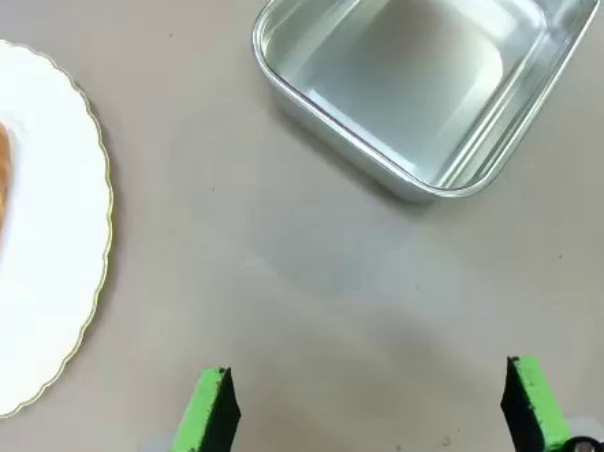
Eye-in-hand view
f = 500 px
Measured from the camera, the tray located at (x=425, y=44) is 0.270m away.
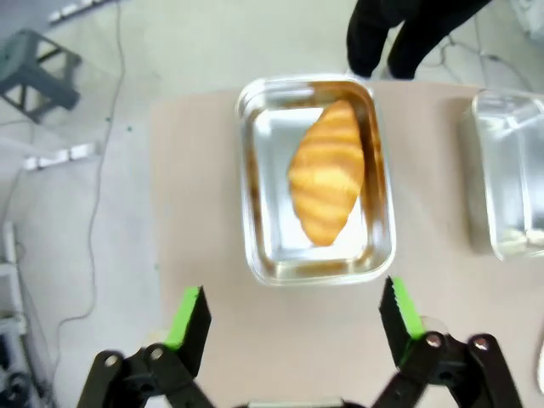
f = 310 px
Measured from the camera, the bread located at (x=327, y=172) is 0.263m away.
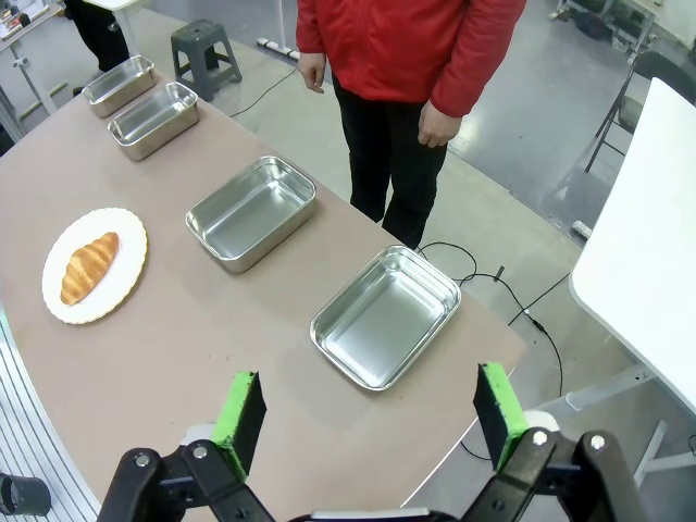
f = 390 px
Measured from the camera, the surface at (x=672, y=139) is 0.809m away.
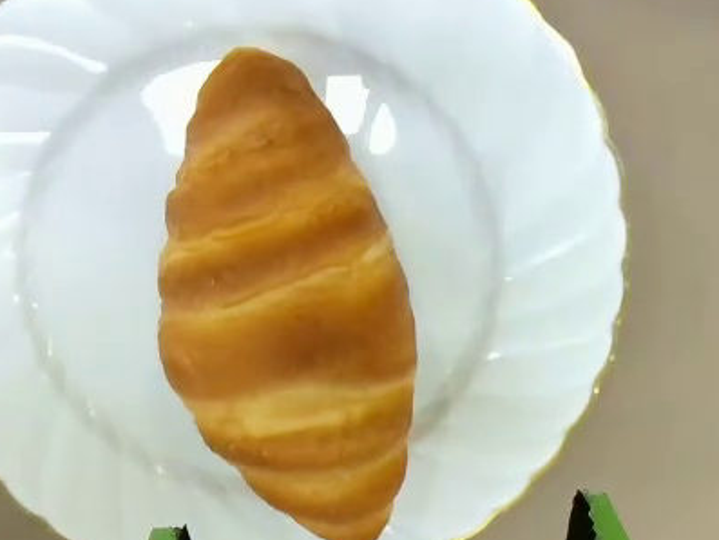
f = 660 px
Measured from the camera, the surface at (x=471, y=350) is 0.202m away.
